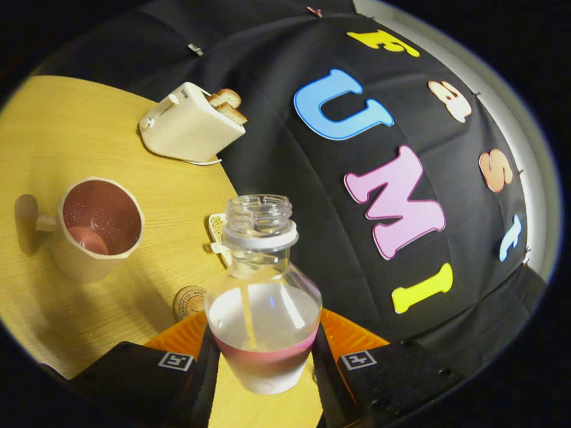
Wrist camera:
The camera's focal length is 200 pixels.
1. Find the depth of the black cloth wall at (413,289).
It's roughly 623 millimetres from the lens.
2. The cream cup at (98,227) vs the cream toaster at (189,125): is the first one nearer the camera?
Yes.
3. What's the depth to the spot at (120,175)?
Roughly 243 millimetres.
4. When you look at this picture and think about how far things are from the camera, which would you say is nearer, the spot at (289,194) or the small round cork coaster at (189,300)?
The small round cork coaster at (189,300) is closer.
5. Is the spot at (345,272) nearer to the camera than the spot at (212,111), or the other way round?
The spot at (212,111) is closer.
